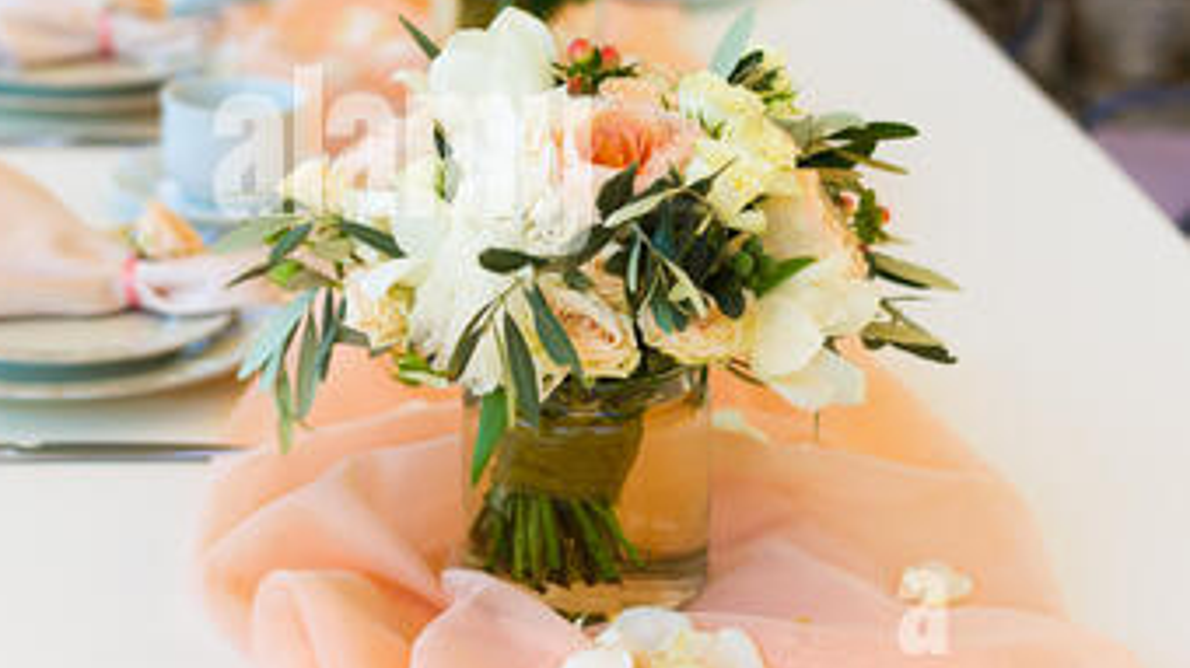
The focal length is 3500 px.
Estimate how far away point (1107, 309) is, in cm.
206.4
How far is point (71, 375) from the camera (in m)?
1.887
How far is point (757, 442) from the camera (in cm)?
174.5
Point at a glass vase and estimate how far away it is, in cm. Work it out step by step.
Pixel: (600, 494)
Edge pixels: (481, 568), (708, 428)
Size in the image = √((708 - 481)² + (568 - 428)²) = 267 px
True size ≈ 12.3 cm
Distance = focal length × true size / size in the image = 3500 × 12.3 / 267 = 161.2 cm
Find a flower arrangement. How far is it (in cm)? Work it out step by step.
Pixel: (586, 267)
Edge pixels: (271, 316), (887, 225)
Size in the image = √((887 - 271)² + (316 - 225)²) = 623 px
True size ≈ 27.5 cm
Distance = focal length × true size / size in the image = 3500 × 27.5 / 623 = 154.5 cm
